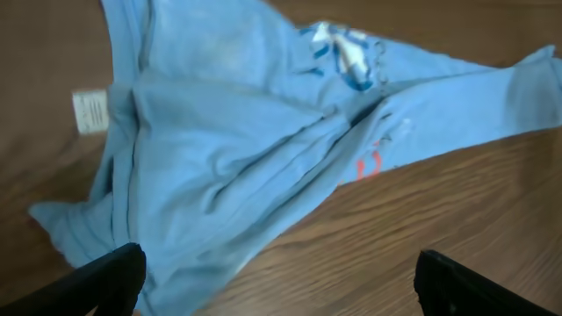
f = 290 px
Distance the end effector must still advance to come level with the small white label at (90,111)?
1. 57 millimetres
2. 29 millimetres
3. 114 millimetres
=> 3.
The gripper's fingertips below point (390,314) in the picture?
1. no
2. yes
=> 1.
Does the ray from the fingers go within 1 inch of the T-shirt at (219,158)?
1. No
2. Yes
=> 1.
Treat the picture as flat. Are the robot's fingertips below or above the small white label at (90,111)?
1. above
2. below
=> 2.
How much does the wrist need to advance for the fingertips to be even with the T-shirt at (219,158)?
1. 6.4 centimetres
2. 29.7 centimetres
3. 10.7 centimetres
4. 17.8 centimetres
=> 3.
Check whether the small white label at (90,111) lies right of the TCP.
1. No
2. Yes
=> 1.
